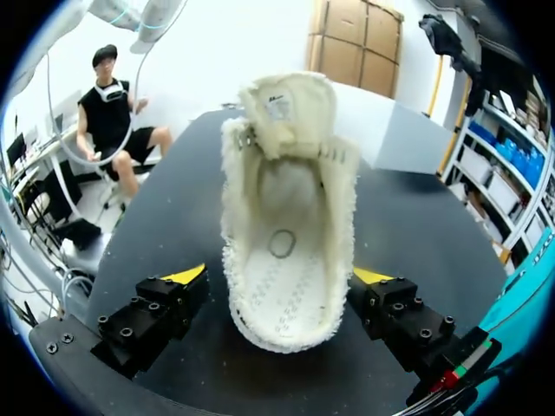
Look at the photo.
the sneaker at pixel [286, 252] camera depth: 15cm
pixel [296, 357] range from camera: 9cm
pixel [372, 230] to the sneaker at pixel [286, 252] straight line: 11cm
